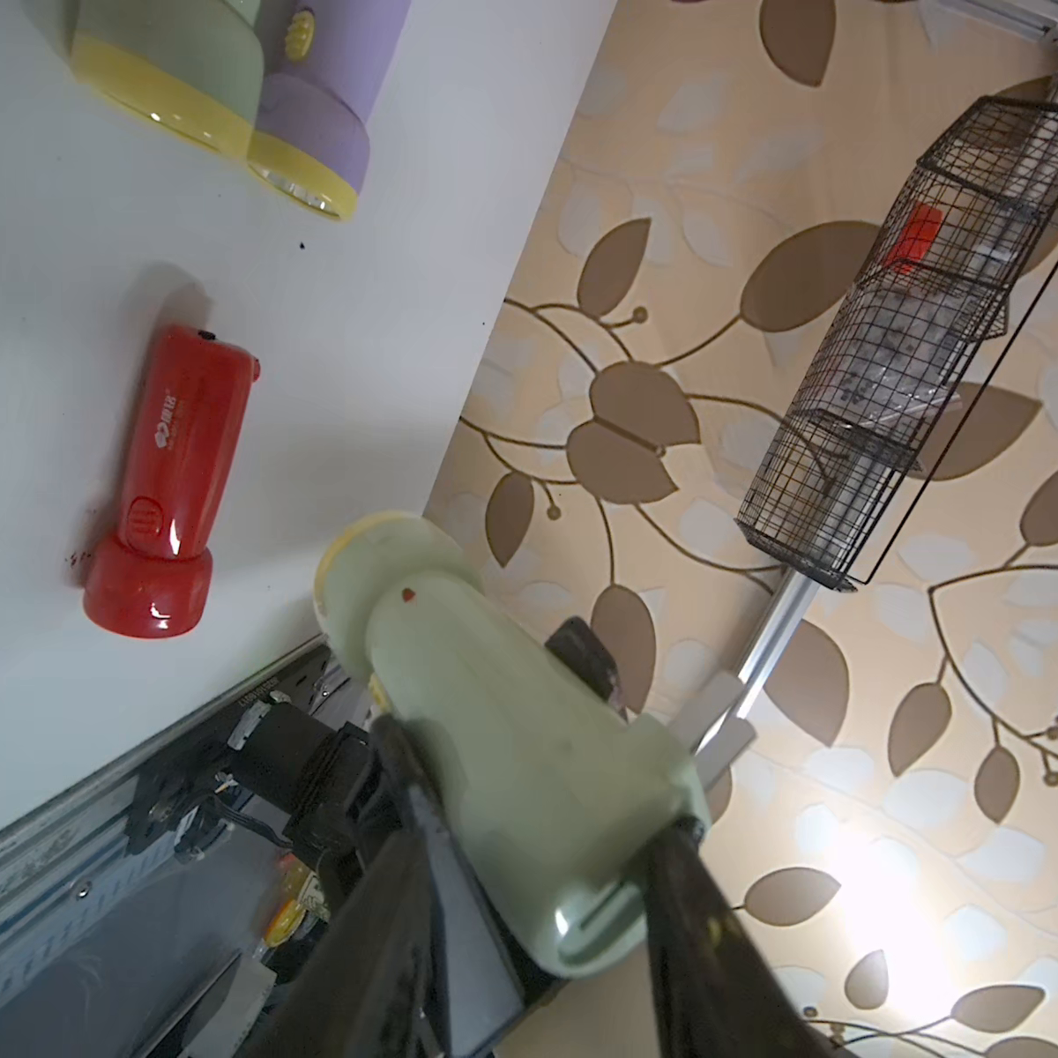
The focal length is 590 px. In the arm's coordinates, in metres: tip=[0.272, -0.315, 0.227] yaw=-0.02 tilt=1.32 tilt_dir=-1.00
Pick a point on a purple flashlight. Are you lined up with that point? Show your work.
Purple flashlight: pixel (309, 148)
Going straight down, the gripper lands: left of the picture
Gap right in the picture ~ 0.148 m
Gap up in the picture ~ -0.091 m
Picture right, in the arm's axes = (cos(yaw), sin(yaw)) = (cos(-0.02), sin(-0.02)) = (1.000, -0.020)
Picture up, in the arm's axes = (-sin(yaw), cos(yaw)) = (0.020, 1.000)
Move = gap right * picture right + gap up * picture up = 0.148 * (1.000, -0.020) + (-0.091) * (0.020, 1.000) = (0.146, -0.094) m
Goal = tip + move = (0.272, -0.315) + (0.146, -0.094) = (0.418, -0.409) m
Distance to move = sqrt(0.146**2 + (-0.094)**2) = 0.174 m
Lined up (within 0.02 m)? 0.174 >= 0.02, so no
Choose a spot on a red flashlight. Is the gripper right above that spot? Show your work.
Red flashlight: pixel (151, 575)
Going straight down, the gripper lands: left of the picture
Gap right in the picture ~ -0.015 m, ignoring height (the point only appears right of the landing spot because of the viewpoint)
Gap up in the picture ~ -0.142 m
Picture right, in the arm's axes = (cos(yaw), sin(yaw)) = (cos(-0.02), sin(-0.02)) = (1.000, -0.020)
Picture up, in the arm's axes = (-sin(yaw), cos(yaw)) = (0.020, 1.000)
Move = gap right * picture right + gap up * picture up = -0.015 * (1.000, -0.020) + (-0.142) * (0.020, 1.000) = (-0.018, -0.142) m
Goal = tip + move = (0.272, -0.315) + (-0.018, -0.142) = (0.254, -0.457) m
Distance to move = sqrt((-0.018)**2 + (-0.142)**2) = 0.143 m
Lined up (within 0.02 m)? 0.143 >= 0.02, so no
